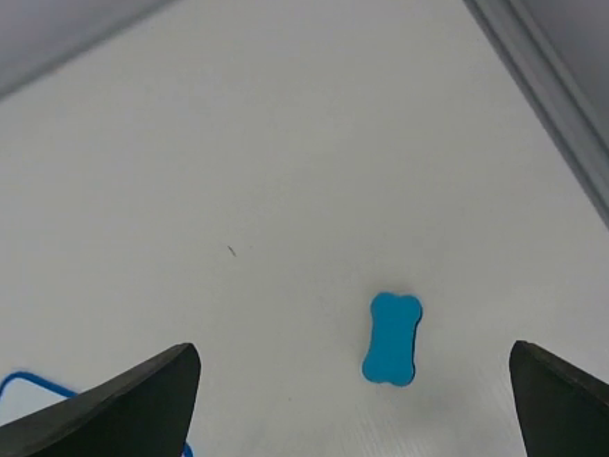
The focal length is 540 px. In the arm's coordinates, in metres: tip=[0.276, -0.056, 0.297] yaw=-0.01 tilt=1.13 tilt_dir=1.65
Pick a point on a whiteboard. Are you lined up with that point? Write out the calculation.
Whiteboard: pixel (310, 139)
Spot straight below the gripper: (427, 399)
Error right in the picture ≈ -0.097 m
Error up in the picture ≈ 0.233 m
Picture right, in the arm's axes = (cos(yaw), sin(yaw)) = (cos(-0.01), sin(-0.01)) = (1.000, -0.010)
Picture up, in the arm's axes = (-sin(yaw), cos(yaw)) = (0.010, 1.000)
Move = error right × picture right + error up × picture up = -0.097 × (1.000, -0.010) + 0.233 × (0.010, 1.000) = (-0.095, 0.234) m
Goal = tip + move = (0.276, -0.056) + (-0.095, 0.234) = (0.181, 0.178) m
Distance to move = √((-0.095)² + 0.234²) = 0.253 m
Lined up (within 0.02 m)? 0.253 ≥ 0.02, so no
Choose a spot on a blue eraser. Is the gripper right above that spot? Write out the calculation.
Blue eraser: pixel (397, 313)
Spot straight below the gripper: (427, 399)
Error right in the picture ≈ -0.020 m
Error up in the picture ≈ 0.066 m
Picture right, in the arm's axes = (cos(yaw), sin(yaw)) = (cos(-0.01), sin(-0.01)) = (1.000, -0.010)
Picture up, in the arm's axes = (-sin(yaw), cos(yaw)) = (0.010, 1.000)
Move = error right × picture right + error up × picture up = -0.020 × (1.000, -0.010) + 0.066 × (0.010, 1.000) = (-0.019, 0.066) m
Goal = tip + move = (0.276, -0.056) + (-0.019, 0.066) = (0.257, 0.010) m
Distance to move = √((-0.019)² + 0.066²) = 0.069 m
Lined up (within 0.02 m)? 0.069 ≥ 0.02, so no
